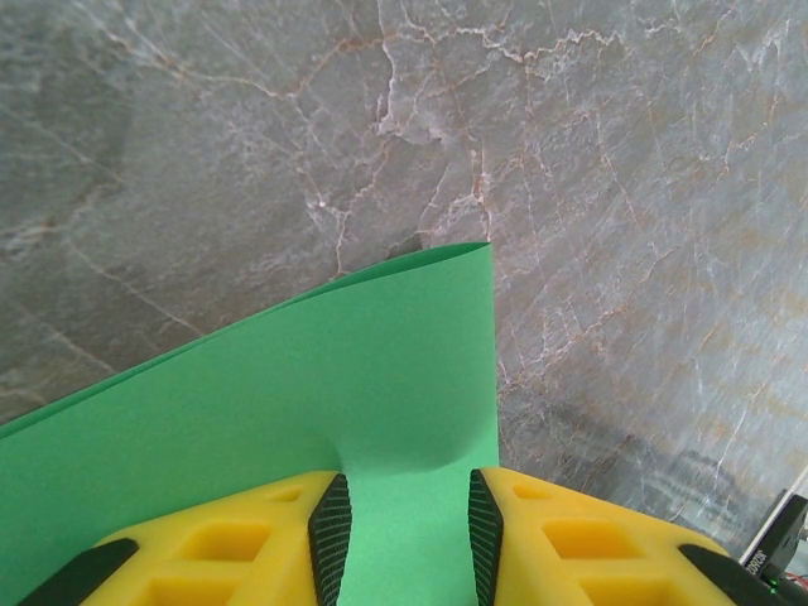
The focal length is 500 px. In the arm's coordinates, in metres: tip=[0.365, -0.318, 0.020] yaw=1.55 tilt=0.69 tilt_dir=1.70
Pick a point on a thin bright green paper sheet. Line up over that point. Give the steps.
Thin bright green paper sheet: pixel (362, 378)
Going straight down, the gripper lands at: (383, 471)
Gap right in the picture: about -0.004 m
Gap up in the picture: about 0.022 m
Picture right, in the arm's axes = (cos(yaw), sin(yaw)) = (cos(1.55), sin(1.55)) = (0.021, 1.000)
Picture up, in the arm's axes = (-sin(yaw), cos(yaw)) = (-1.000, 0.021)
Move = gap right * picture right + gap up * picture up = -0.004 * (0.021, 1.000) + 0.022 * (-1.000, 0.021) = (-0.022, -0.004) m
Target = tip + move = (0.365, -0.318) + (-0.022, -0.004) = (0.343, -0.322) m
Length of the move = sqrt((-0.022)^2 + (-0.004)^2) = 0.022 m
Lined up to begin with (within 0.02 m)? 0.022 >= 0.02, so no
